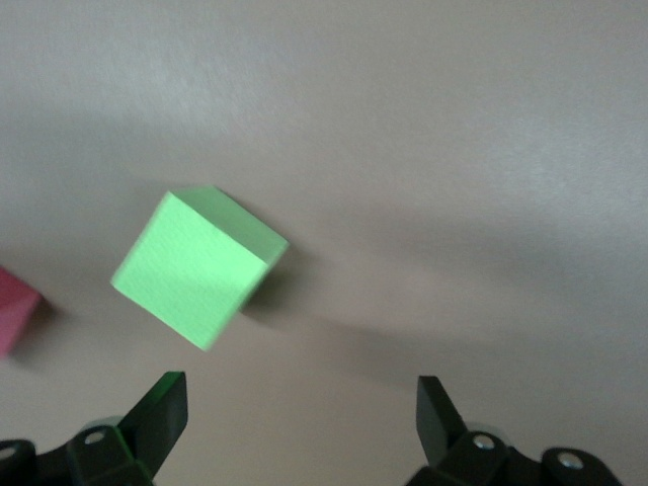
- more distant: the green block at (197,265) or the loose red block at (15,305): The loose red block.
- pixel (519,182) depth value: 23.6 centimetres.
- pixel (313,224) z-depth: 25.0 centimetres.
